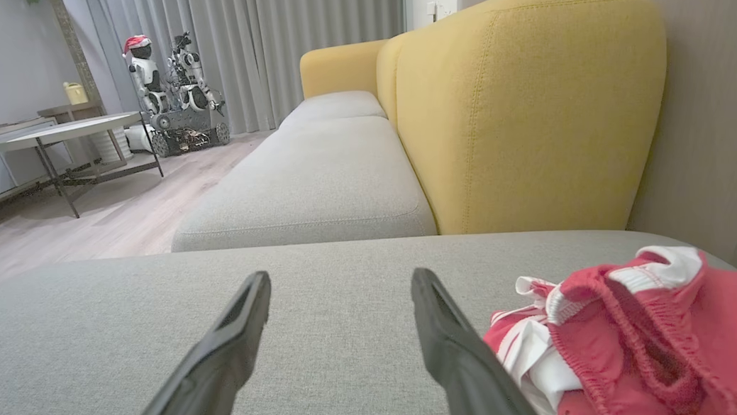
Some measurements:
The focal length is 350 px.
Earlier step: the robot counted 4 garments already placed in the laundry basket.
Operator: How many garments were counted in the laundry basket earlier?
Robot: 4 garments
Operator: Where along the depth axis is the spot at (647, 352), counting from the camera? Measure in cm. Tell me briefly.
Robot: Looks like 20.7 centimeters.
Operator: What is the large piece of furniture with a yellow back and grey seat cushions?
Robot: A sofa
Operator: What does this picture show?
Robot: A gripper's two fingers reach over a grey and yellow sofa with a crumpled red and white garment on it, while robots stand near grey curtains in the background.
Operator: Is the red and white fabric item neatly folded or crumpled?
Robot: Crumpled
